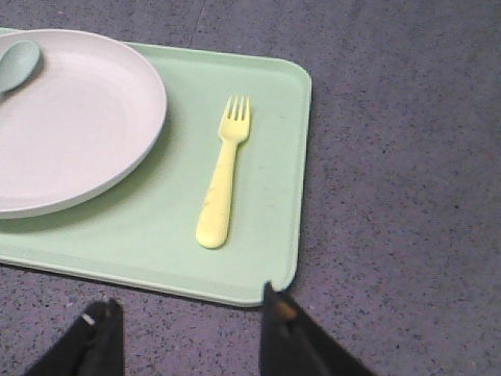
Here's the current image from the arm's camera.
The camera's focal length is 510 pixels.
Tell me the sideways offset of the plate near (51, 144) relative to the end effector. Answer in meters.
left: 0.111

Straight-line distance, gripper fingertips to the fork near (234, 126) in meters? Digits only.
0.334

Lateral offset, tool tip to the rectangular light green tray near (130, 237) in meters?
left: 0.039

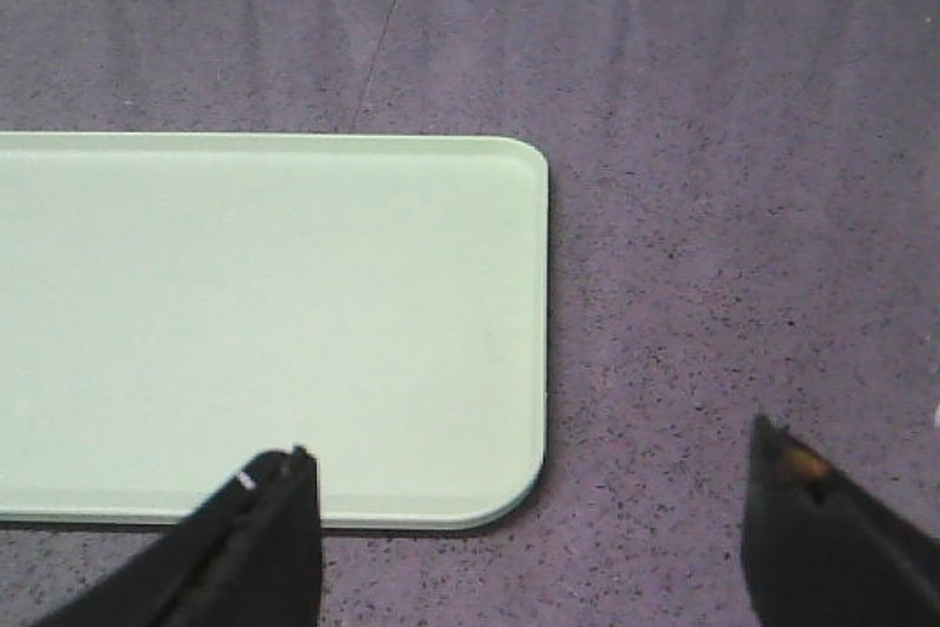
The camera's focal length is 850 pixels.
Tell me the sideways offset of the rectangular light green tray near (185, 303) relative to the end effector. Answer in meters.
left: 0.158

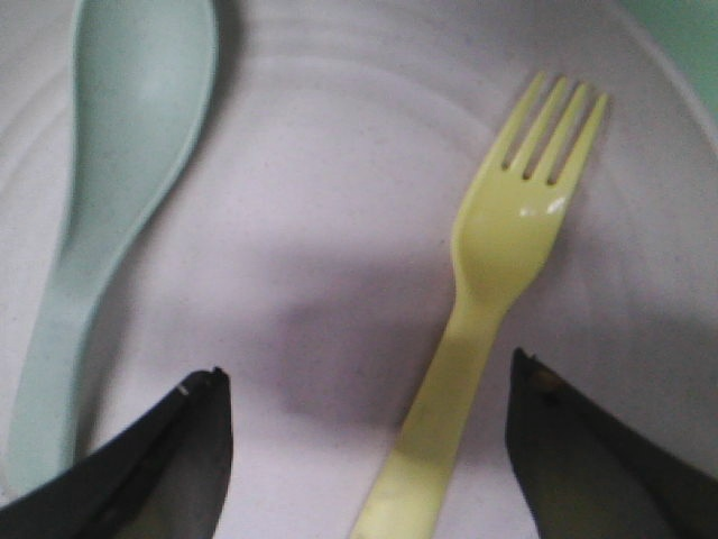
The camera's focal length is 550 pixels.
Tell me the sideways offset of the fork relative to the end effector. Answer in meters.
right: 0.037

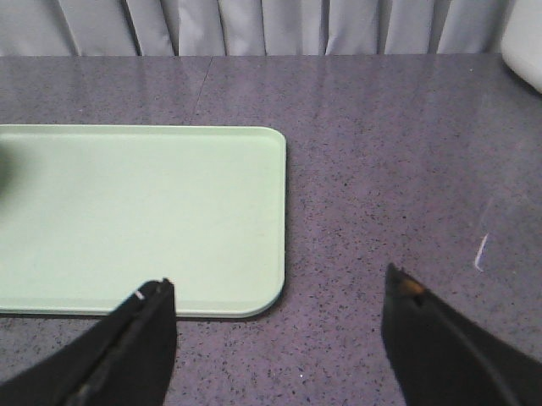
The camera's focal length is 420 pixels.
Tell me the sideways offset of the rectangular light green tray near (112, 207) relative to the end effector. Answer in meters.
left: 0.157

